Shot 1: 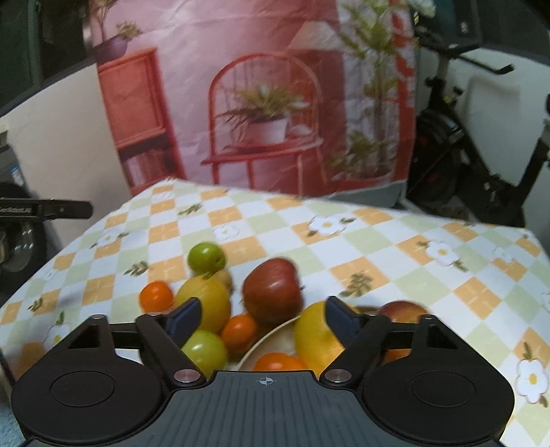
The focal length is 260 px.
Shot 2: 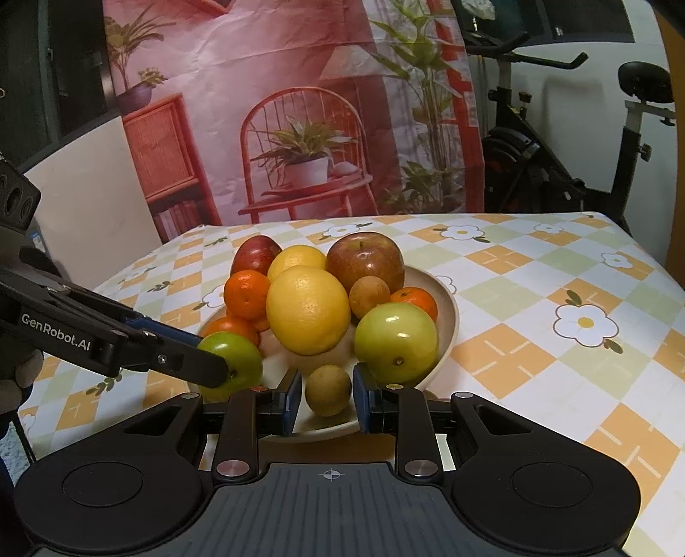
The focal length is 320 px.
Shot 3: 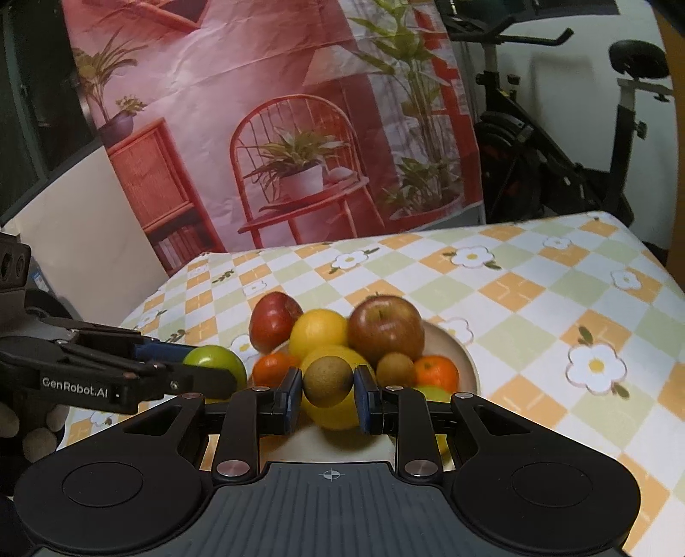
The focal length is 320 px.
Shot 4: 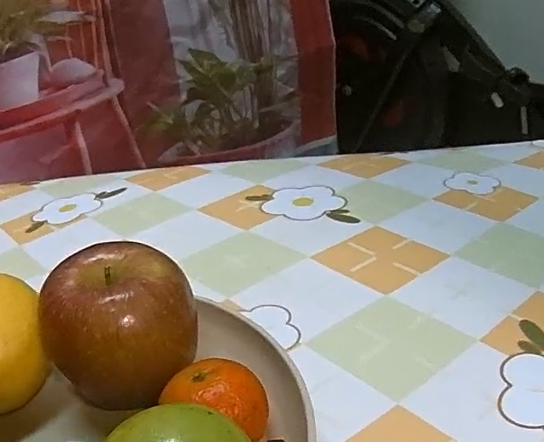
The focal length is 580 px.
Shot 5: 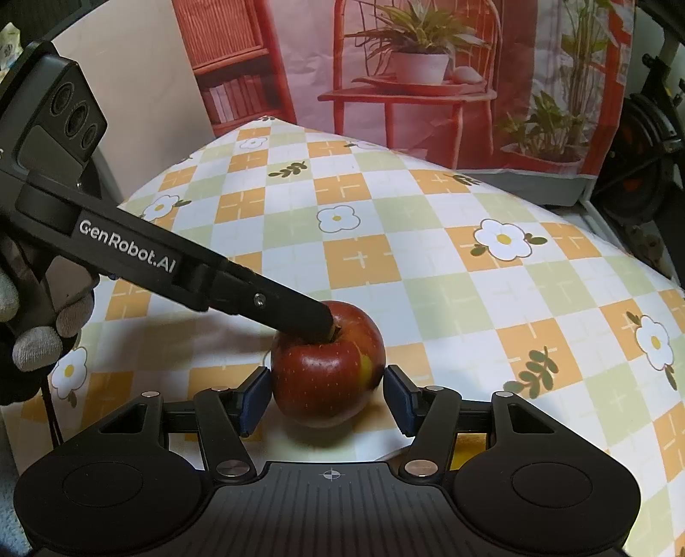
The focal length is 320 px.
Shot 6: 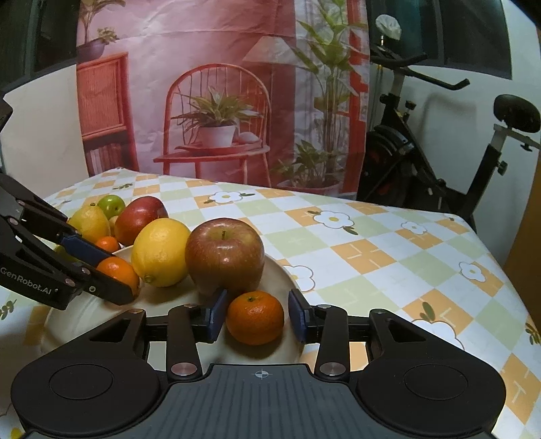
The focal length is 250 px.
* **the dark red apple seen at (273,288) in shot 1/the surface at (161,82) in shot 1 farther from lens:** The surface at (161,82) in shot 1.
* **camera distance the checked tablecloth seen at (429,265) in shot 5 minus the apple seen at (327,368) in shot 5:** 11.8 centimeters.
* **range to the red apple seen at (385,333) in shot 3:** 22.7 centimeters.
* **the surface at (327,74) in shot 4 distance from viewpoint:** 129.0 centimeters.
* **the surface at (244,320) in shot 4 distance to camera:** 22.5 centimeters.
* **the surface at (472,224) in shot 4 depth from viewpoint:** 34.1 centimeters.
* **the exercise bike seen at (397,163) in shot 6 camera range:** 101.6 centimeters.
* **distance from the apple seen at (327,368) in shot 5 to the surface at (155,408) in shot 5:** 7.0 centimeters.
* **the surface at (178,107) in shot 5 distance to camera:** 85.7 centimeters.
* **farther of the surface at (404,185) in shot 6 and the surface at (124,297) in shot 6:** The surface at (404,185) in shot 6.
